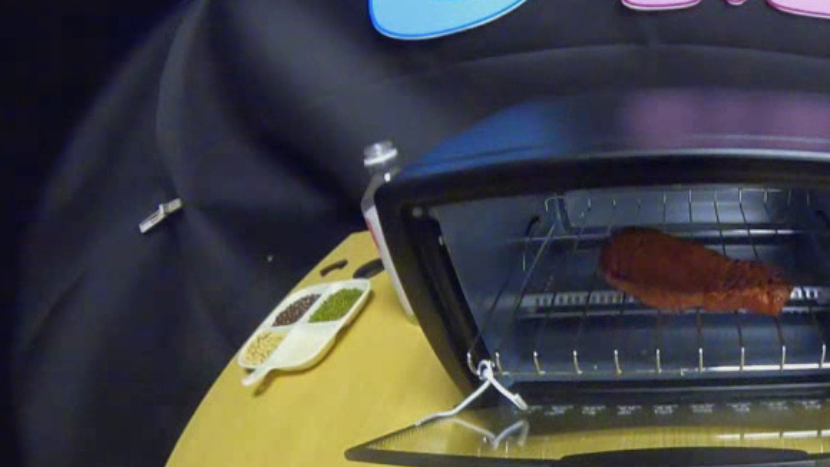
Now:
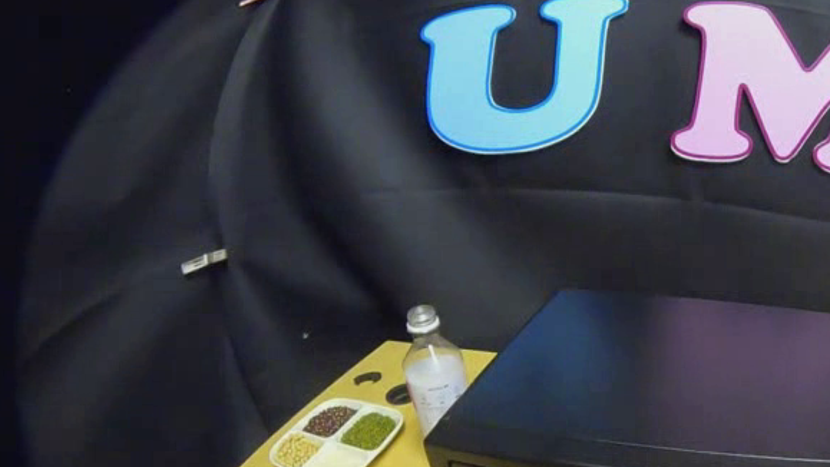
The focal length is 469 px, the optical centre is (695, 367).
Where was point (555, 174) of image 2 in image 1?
[506, 42]
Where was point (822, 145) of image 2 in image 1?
out of view
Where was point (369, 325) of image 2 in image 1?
[332, 223]
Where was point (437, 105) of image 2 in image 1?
[381, 8]
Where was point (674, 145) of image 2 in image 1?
out of view
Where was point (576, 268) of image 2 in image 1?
hidden
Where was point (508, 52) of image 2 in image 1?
out of view
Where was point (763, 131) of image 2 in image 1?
out of view
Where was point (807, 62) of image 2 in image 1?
out of view
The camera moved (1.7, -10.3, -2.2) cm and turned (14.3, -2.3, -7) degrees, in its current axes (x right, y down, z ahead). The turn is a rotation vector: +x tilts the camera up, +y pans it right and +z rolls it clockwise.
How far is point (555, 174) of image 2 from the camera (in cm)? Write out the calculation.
Match in image 1: (506, 42)
Lens distortion: too large to triangulate
Depth ≈ 64.8 cm
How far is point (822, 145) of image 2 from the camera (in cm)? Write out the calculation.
Match in image 1: out of view, so can't triangulate
Depth ≈ 61.1 cm
